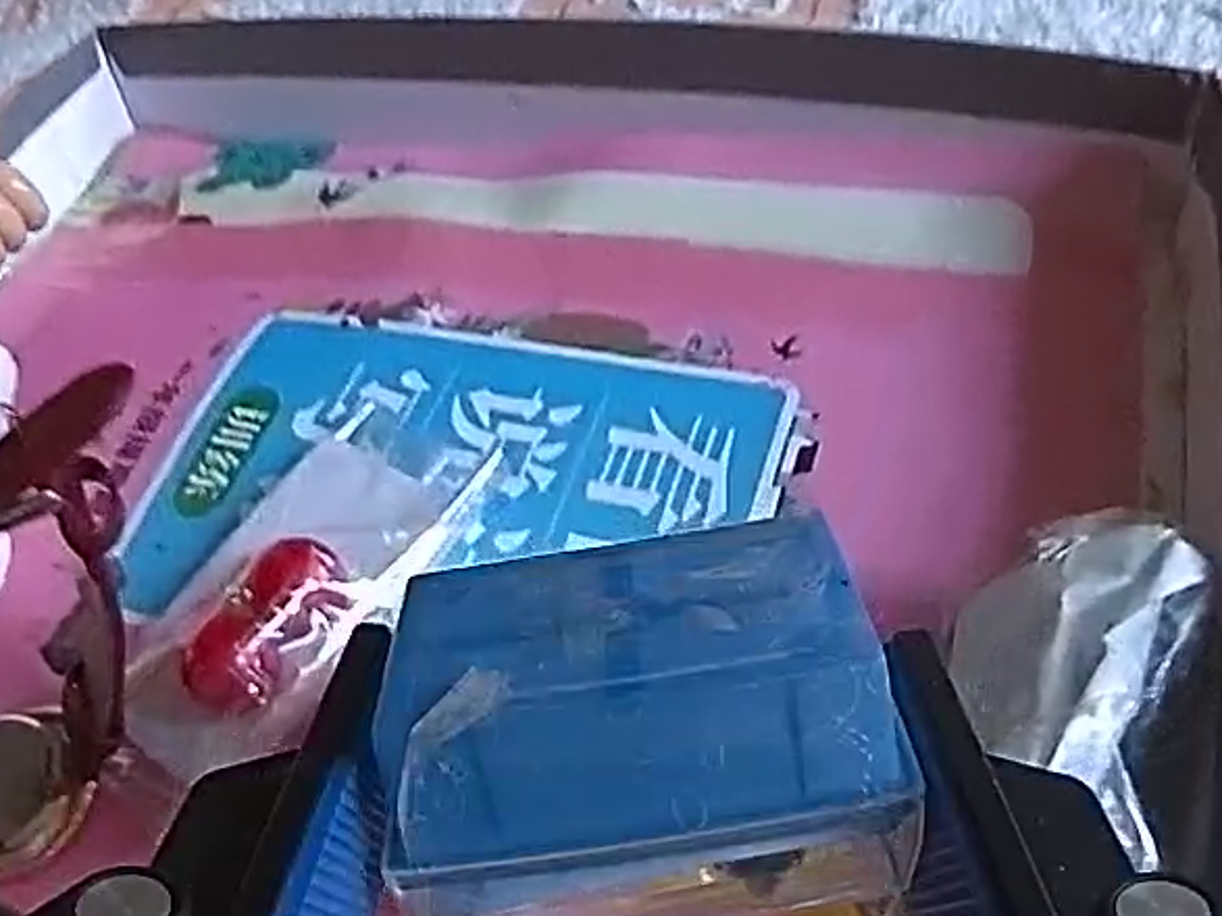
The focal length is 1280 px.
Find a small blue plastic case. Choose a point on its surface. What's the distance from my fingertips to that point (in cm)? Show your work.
Where the fingertips would meet: at (651, 699), depth ~ 12.9 cm
Small blue plastic case: at (656, 731), depth ~ 10.2 cm
Ahead = object depth - fingertip depth = 10.2 - 12.9 = -2.7 cm
Right of the fingertips ~ 0.0 cm
Down from the fingertips ~ -0.5 cm
Distance = sqrt(ahead**2 + right**2 + down**2) = sqrt((-2.7)**2 + 0.0**2 + (-0.5)**2) = 2.7 cm
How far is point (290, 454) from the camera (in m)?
0.249
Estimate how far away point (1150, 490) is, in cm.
21.8
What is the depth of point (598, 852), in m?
0.097
